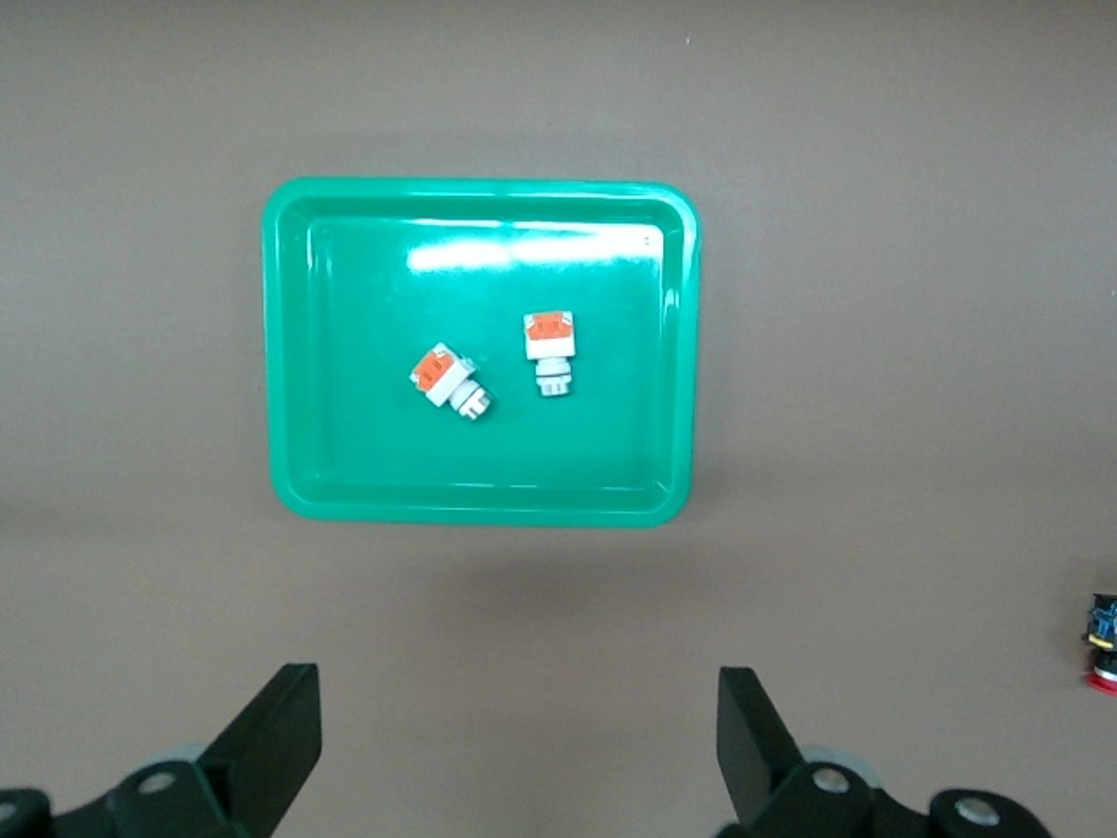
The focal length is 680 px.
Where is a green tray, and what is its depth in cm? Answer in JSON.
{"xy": [381, 269], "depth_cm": 54.1}
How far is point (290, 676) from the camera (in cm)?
14.1
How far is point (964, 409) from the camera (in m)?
0.54
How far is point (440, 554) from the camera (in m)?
0.57
